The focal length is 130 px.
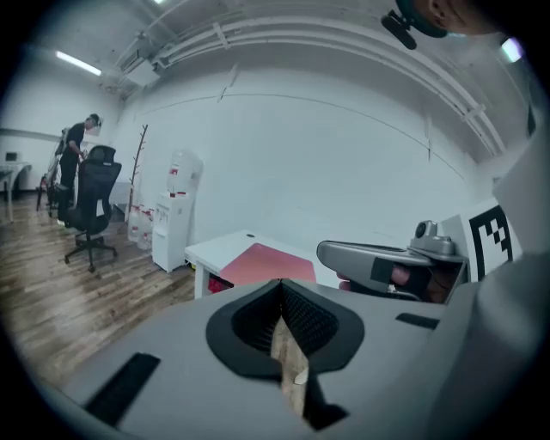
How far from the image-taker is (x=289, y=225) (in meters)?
1.11

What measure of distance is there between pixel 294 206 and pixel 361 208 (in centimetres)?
58.7

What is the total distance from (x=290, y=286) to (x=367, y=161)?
1290 millimetres

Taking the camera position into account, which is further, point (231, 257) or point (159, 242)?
point (159, 242)

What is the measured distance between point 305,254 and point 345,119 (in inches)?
49.18

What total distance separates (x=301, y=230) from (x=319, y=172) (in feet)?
1.72

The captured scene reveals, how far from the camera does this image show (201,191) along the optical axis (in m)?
1.22

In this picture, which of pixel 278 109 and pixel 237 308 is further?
pixel 278 109

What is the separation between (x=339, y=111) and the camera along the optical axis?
3.111 feet

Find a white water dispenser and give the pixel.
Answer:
(176, 216)

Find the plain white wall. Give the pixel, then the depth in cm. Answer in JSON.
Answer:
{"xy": [326, 147], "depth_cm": 101.0}

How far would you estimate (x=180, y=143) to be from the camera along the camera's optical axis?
4.049 feet

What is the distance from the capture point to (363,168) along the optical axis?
97.2 cm

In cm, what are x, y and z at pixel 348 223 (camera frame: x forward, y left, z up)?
(103.4, -60.8, -4.4)

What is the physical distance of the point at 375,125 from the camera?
0.90m

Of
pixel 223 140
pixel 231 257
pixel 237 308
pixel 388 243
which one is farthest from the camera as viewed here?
pixel 223 140

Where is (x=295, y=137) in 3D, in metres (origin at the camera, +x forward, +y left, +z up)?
(1.045, -0.156, 0.715)

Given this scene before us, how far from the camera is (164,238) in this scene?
3.360ft

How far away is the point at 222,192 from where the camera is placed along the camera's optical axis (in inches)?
46.69
